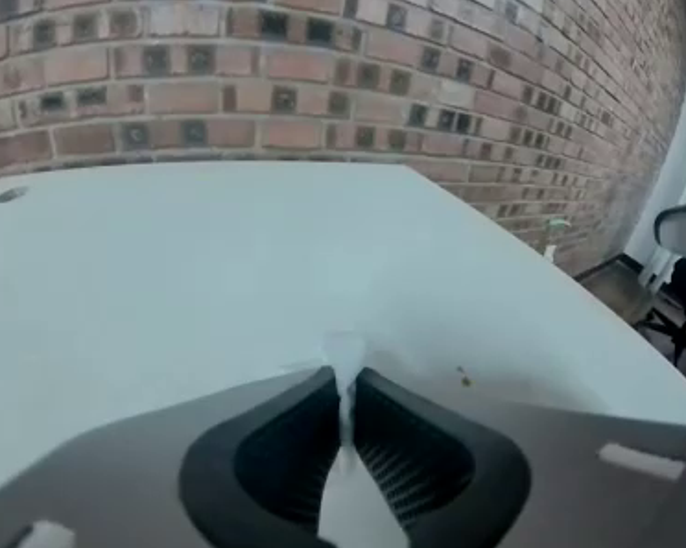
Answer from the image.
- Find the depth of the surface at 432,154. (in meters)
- It's 0.592 m away.
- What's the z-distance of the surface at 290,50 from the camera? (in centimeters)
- Close to 36.0 cm.
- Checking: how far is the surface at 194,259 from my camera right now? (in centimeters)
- About 22.9 cm.
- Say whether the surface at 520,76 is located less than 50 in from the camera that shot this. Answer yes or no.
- yes
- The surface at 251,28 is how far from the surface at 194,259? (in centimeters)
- I get 37.5 cm.
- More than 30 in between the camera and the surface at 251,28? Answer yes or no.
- no
